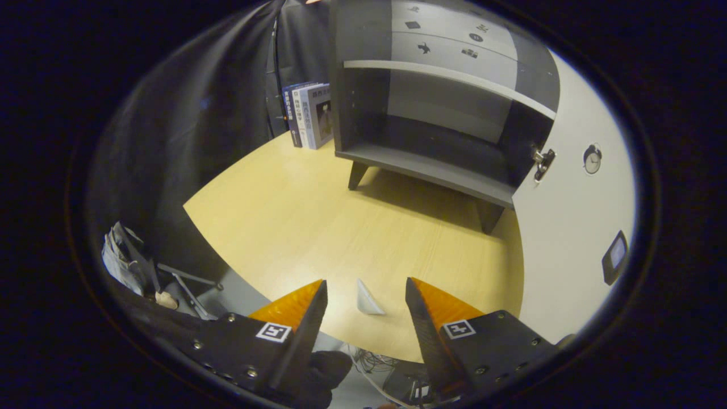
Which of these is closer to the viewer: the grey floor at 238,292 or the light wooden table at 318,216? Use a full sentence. Looking at the grey floor at 238,292 and the light wooden table at 318,216, what sits nearer the lens is the light wooden table.
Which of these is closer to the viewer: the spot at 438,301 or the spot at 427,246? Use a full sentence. Looking at the spot at 438,301 and the spot at 427,246, what sits nearer the lens is the spot at 438,301.
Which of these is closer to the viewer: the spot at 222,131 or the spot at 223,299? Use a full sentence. Looking at the spot at 222,131 and the spot at 223,299, what sits nearer the lens is the spot at 222,131.
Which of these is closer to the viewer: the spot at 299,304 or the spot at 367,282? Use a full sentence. Looking at the spot at 299,304 and the spot at 367,282, what sits nearer the lens is the spot at 299,304.
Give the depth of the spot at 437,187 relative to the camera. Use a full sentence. The distance between the camera and the spot at 437,187 comes out to 0.437 meters.
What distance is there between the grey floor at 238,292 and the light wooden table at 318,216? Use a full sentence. In the real scene, the grey floor at 238,292 and the light wooden table at 318,216 are separated by 1.010 meters, point to point.
